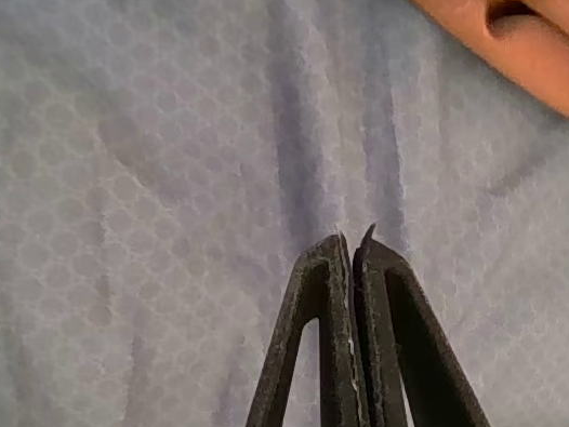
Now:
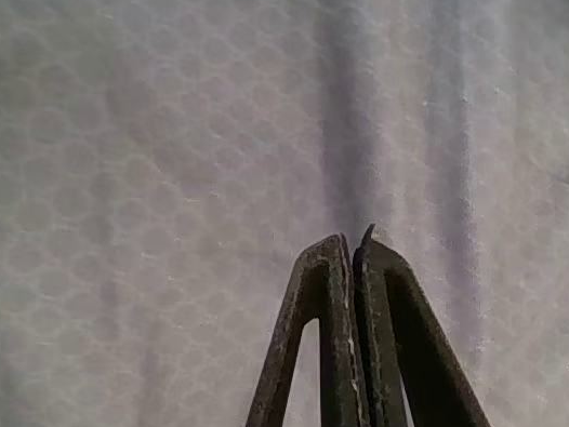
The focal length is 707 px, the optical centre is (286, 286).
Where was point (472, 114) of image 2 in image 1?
[403, 137]
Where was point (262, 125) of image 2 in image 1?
[226, 149]
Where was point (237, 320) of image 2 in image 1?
[210, 310]
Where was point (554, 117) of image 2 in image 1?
[478, 140]
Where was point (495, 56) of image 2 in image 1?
[421, 90]
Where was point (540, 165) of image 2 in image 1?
[468, 181]
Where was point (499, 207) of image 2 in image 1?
[432, 215]
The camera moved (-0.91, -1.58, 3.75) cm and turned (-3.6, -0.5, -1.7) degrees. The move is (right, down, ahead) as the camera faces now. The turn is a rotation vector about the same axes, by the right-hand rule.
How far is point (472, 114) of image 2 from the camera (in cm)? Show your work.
Same point in image 1: (403, 137)
Lens distortion: small
Without the rotation = (403, 137) rotated by (3.6, 0.5, 1.7) degrees = (416, 93)
Parallax in x = 416 − 472 = -56 px
Pixels from centre = 416 − 286 = 130 px
Depth = (focal length × move right − pixels from centre × move ahead) / parallax = (707 × (-0.91) − 130 × 3.75) / (-56) = (-643.37 − 487.5) / (-56) = -1130.87 / (-56) = 20.2 cm
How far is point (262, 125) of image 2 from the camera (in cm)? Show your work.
Same point in image 1: (226, 149)
Lens distortion: small
Without the rotation = (226, 149) rotated by (3.6, 0.5, 1.7) degrees = (236, 101)
Parallax in x = 236 − 262 = -26 px
Pixels from centre = 236 − 286 = -50 px
Depth = (focal length × move right − pixels from centre × move ahead) / parallax = (707 × (-0.91) − (-50) × 3.75) / (-26) = (-643.37 − (-187.5)) / (-26) = -455.87 / (-26) = 17.5 cm
